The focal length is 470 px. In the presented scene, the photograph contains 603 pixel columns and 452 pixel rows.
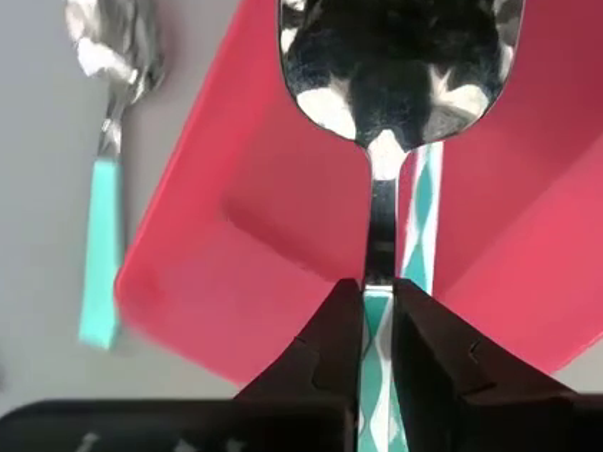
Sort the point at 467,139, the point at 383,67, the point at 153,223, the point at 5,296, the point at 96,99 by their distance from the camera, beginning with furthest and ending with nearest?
the point at 5,296, the point at 96,99, the point at 467,139, the point at 153,223, the point at 383,67

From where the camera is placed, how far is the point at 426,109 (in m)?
0.09

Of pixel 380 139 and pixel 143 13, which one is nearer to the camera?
pixel 380 139

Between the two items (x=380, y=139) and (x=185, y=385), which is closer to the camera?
(x=380, y=139)

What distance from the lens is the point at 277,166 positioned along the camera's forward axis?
19.6 centimetres

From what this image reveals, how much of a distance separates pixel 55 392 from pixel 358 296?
0.30m

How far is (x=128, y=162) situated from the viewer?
21.3 centimetres

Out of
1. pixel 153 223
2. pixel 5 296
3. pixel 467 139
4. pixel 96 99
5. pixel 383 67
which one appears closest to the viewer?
pixel 383 67

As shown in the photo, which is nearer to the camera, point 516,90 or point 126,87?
point 516,90

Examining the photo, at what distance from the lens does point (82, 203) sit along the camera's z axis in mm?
232

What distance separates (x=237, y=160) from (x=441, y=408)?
5.87 inches

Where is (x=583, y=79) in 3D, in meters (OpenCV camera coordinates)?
(0.098, -0.051, 0.152)

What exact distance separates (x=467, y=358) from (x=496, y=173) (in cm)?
12.7

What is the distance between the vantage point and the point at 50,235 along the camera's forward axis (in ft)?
0.81

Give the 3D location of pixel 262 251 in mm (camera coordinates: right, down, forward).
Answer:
(-17, 11, 217)

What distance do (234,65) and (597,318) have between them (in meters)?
0.12

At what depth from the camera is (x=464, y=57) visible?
83 millimetres

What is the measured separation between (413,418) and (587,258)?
9.5 centimetres

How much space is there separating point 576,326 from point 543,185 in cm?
6.3

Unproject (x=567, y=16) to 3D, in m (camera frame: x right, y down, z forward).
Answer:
(0.088, -0.069, 0.145)

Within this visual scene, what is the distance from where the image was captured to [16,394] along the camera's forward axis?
325 millimetres

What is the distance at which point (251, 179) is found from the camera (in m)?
0.20

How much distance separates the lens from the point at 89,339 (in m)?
0.26
